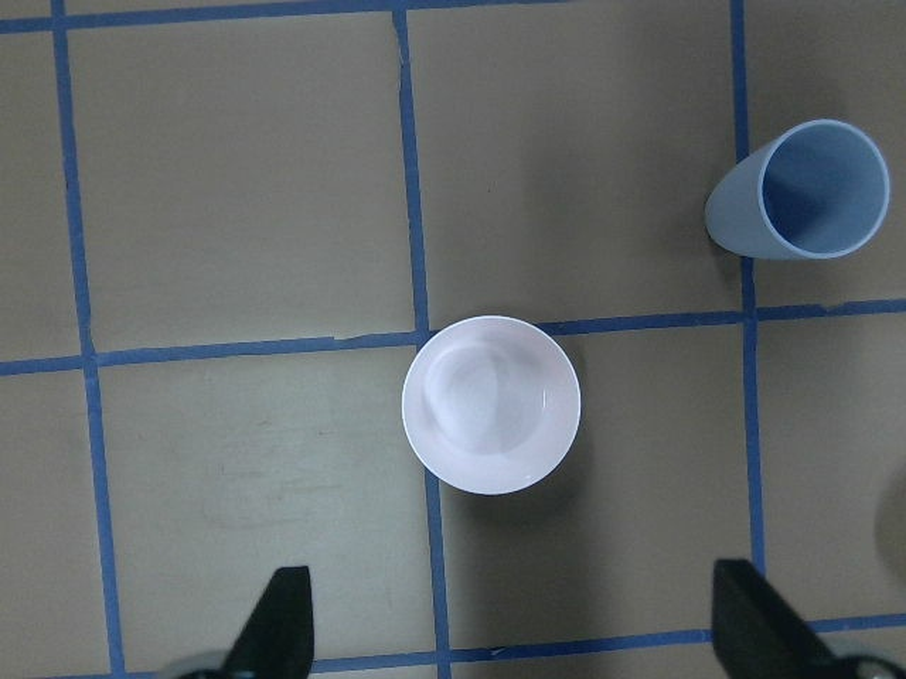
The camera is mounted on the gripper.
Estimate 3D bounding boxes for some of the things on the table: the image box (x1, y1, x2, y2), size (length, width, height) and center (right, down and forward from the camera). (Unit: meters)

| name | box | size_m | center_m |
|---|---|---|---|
| blue cup | [705, 120, 890, 259] | [0.079, 0.078, 0.109] | [0.212, -0.090, 0.426] |
| white plate | [402, 315, 580, 495] | [0.118, 0.117, 0.039] | [0.025, 0.044, 0.463] |

